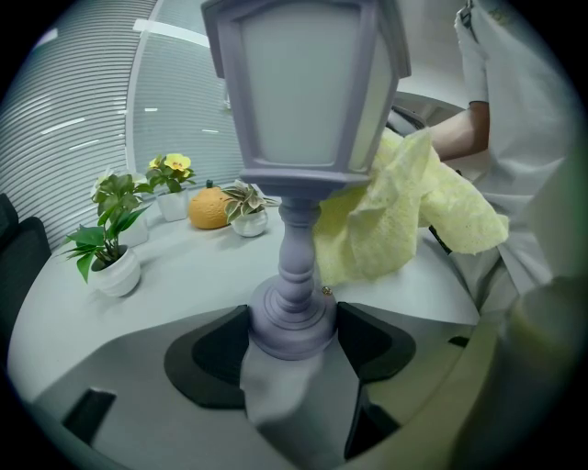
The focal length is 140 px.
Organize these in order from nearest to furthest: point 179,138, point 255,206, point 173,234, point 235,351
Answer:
point 235,351, point 255,206, point 173,234, point 179,138

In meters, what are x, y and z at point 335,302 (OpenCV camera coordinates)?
(0.036, 0.058, 0.110)

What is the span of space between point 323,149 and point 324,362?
0.122 meters

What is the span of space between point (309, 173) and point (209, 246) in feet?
0.703

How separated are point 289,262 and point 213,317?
0.050m

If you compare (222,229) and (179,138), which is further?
(179,138)

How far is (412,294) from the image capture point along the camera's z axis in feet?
0.416

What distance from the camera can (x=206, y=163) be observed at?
677 mm

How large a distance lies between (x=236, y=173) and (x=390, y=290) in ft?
3.411

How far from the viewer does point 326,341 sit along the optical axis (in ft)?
0.275

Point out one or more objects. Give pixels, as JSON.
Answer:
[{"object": "cloth", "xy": [394, 216]}]

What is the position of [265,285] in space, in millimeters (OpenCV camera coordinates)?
(-26, 45, 120)

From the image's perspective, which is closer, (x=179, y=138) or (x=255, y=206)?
(x=255, y=206)

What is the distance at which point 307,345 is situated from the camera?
0.246 feet

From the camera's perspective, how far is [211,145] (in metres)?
0.659

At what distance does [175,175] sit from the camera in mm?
229

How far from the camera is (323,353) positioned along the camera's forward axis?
8.2cm

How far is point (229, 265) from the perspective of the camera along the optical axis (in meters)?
0.162
